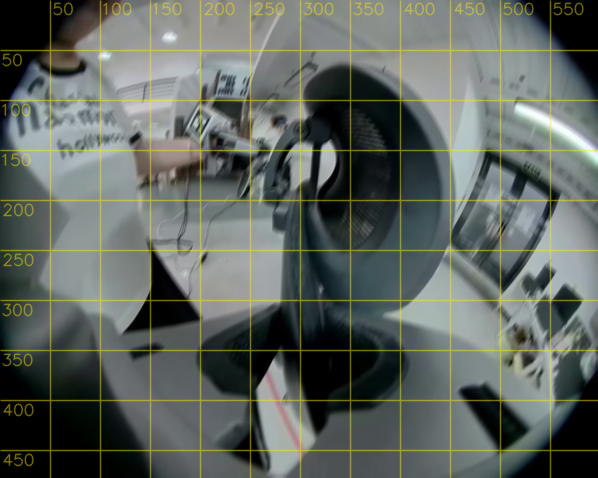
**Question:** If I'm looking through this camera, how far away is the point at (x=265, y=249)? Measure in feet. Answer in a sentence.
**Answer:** It's about 5.4 ft away.

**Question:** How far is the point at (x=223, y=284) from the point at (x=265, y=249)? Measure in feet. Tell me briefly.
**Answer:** Straight line: 2.0 ft.

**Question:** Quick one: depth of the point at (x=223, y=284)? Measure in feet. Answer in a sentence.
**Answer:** It's 4.0 ft away.

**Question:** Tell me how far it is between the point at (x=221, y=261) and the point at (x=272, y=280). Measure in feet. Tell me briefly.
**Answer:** ~2.0 ft

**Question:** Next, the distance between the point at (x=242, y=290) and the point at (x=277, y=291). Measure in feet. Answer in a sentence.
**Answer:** It's about 1.1 ft.

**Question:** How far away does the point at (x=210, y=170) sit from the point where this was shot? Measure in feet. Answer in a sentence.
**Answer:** That's 1.0 ft.

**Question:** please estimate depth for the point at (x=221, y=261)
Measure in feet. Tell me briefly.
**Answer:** Estimated at 4.7 ft.

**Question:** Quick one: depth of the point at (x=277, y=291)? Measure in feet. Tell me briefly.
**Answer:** About 4.1 ft from the camera.

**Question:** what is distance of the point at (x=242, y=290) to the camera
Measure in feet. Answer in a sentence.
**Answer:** That's 3.9 ft.

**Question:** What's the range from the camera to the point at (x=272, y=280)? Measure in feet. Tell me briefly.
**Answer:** Approximately 4.4 ft.

